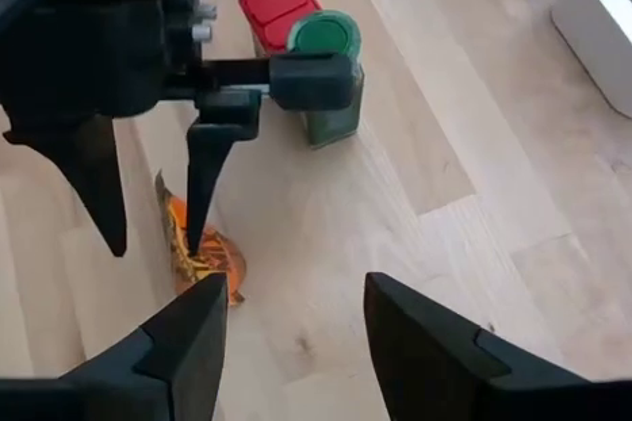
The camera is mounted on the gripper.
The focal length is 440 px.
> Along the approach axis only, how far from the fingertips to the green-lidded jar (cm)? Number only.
19.0
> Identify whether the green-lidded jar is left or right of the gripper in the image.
right
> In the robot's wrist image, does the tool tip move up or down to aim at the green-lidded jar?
up
